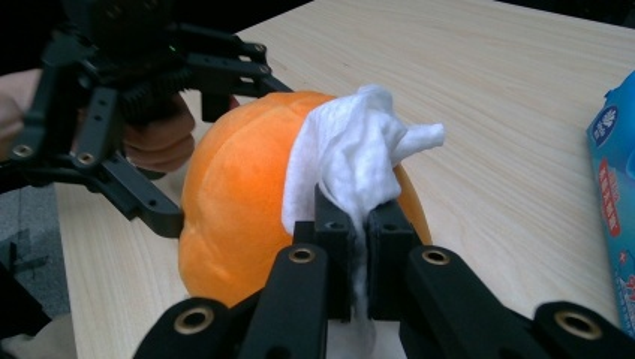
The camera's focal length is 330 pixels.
**Question:** Estimate depth: the white wipe seen at (352, 160). Use cm. Leave out the unit.
**Answer:** 9.0

**Question:** Estimate depth: point (199, 63). Use cm. Leave out the unit.
**Answer:** 18.4

**Question:** Estimate depth: point (45, 120). Use cm. Leave out the unit.
**Answer:** 14.4

**Question:** Estimate depth: point (75, 193). Use cm. Leave out the unit.
**Answer:** 31.4

**Question:** Estimate depth: point (93, 311). Use cm. Leave out the unit.
**Answer:** 22.5

**Question:** Estimate depth: point (571, 139). Use cm. Leave out the unit.
**Answer:** 26.6

